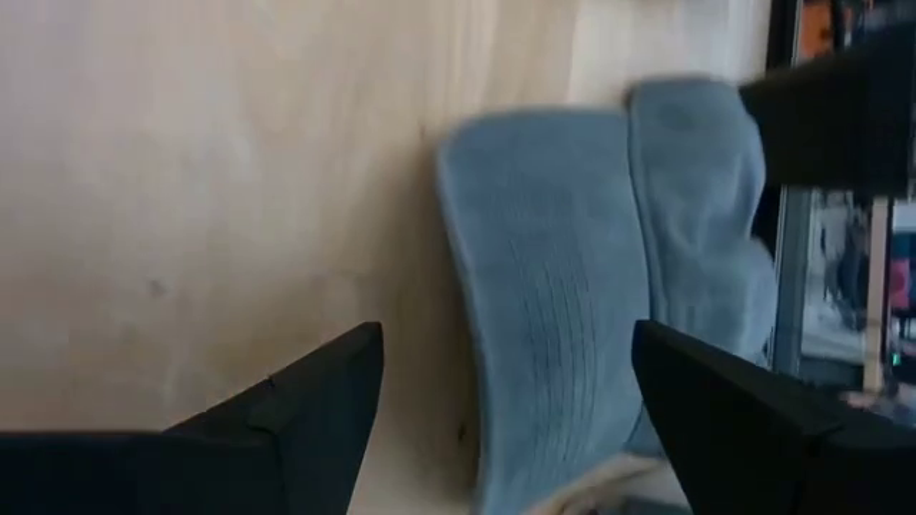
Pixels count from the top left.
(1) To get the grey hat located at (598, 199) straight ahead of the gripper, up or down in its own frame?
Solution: up
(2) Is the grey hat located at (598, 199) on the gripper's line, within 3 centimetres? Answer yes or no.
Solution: no
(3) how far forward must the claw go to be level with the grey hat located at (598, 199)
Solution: about 54 millimetres
